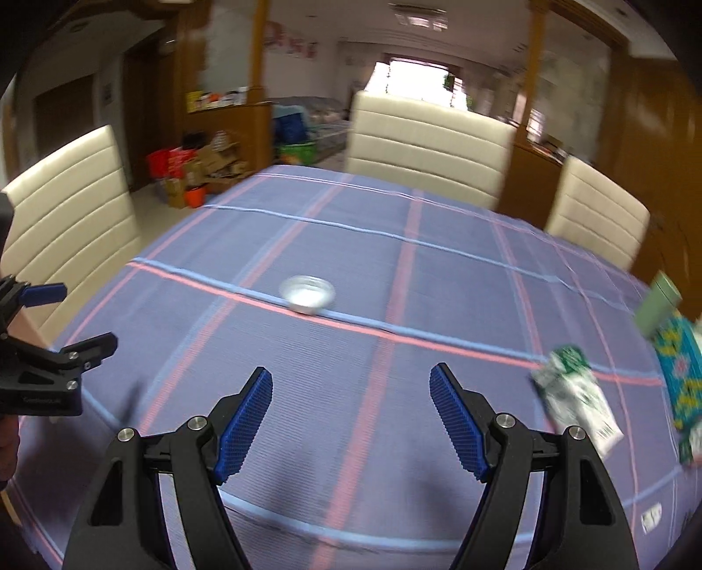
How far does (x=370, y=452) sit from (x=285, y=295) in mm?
160

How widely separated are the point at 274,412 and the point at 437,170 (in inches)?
24.90

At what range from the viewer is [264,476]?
134 mm

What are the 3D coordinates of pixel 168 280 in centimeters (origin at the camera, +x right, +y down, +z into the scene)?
(-20.2, -1.9, 25.0)

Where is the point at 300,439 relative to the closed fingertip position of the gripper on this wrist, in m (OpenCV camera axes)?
(-0.034, 0.055, 0.027)

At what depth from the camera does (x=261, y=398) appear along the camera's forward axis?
0.102m

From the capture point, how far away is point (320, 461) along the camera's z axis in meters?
0.146

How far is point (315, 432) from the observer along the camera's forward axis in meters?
0.161

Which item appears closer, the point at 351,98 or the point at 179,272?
the point at 179,272

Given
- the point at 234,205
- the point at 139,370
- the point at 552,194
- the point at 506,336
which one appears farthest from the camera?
the point at 552,194

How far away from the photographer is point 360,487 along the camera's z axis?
0.136m

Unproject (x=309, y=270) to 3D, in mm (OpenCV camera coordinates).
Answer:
(-43, -29, 282)

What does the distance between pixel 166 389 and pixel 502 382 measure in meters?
0.275

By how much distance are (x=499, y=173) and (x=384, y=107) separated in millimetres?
324

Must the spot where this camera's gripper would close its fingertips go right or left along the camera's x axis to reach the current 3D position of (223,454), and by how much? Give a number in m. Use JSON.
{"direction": "left", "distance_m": 0.038}

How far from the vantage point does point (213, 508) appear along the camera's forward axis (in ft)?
0.137

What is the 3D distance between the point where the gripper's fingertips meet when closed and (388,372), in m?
0.080

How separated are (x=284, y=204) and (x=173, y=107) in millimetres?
2552

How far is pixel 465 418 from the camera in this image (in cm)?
7.8

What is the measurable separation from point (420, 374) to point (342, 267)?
14.5 centimetres

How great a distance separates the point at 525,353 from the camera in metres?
0.224

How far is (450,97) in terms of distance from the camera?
4.111 m

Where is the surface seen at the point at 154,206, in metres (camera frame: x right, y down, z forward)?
(-1.984, -0.926, 2.080)

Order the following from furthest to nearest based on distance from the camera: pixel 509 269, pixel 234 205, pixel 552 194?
1. pixel 552 194
2. pixel 234 205
3. pixel 509 269

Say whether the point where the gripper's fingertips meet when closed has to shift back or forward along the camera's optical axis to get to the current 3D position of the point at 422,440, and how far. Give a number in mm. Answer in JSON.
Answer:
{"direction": "forward", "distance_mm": 32}

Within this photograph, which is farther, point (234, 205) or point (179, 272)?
point (234, 205)
